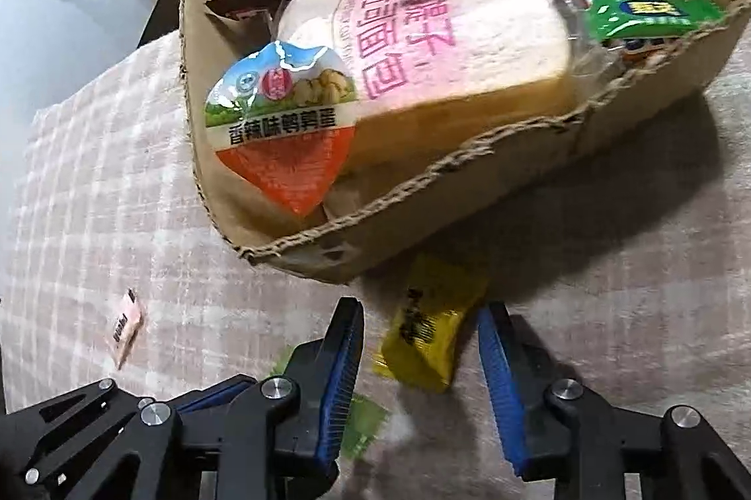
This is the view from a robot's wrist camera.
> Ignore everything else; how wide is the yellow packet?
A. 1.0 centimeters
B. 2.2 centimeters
B
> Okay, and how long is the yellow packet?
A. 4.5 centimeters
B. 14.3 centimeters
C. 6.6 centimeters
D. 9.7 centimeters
A
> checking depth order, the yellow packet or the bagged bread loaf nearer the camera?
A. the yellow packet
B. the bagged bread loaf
B
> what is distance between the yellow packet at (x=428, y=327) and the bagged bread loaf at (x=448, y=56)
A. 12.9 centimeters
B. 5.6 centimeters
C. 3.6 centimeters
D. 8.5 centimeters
D
